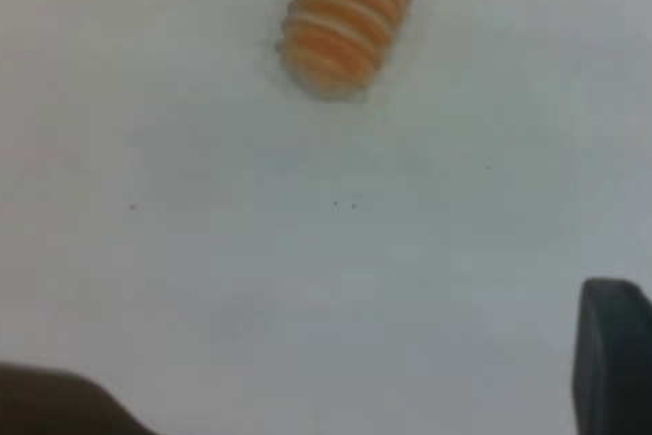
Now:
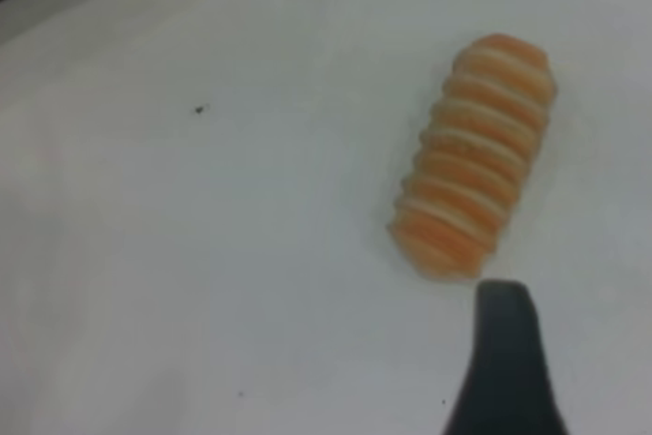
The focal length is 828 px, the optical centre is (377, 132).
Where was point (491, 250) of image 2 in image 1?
[377, 66]
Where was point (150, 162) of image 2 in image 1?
[26, 2]
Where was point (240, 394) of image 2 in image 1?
[132, 212]
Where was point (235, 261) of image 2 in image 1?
[121, 91]
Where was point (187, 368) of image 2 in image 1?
[75, 191]
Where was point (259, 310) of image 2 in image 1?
[149, 135]
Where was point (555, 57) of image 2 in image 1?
out of view
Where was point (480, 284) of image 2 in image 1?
[368, 102]
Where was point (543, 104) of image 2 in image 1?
out of view
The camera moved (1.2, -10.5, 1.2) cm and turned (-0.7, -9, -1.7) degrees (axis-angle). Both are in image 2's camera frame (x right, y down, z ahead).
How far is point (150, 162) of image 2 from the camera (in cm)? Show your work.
In image 1: (26, 2)
Lens distortion: small
Without the rotation = (26, 2) rotated by (0.7, 9, 1.7) degrees = (174, -9)
Parallax in y = -9 - 162 = -171 px
Pixels from centre = -9 - 132 = -141 px
Depth = (focal length * move down - pixels from centre * move ahead) / parallax = (828 * (-10.5) - (-141) * 1.2) / (-171) = (-8694 - (-169.2)) / (-171) = -8524.8 / (-171) = 49.9 cm
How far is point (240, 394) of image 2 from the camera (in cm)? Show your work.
In image 1: (132, 212)
Lens distortion: small
Without the rotation = (132, 212) rotated by (0.7, 9, 1.7) degrees = (266, 194)
Parallax in y = 194 - 394 = -200 px
Pixels from centre = 194 - 132 = 62 px
Depth = (focal length * move down - pixels from centre * move ahead) / parallax = (828 * (-10.5) - 62 * 1.2) / (-200) = (-8694 - 74.4) / (-200) = -8768.4 / (-200) = 43.8 cm
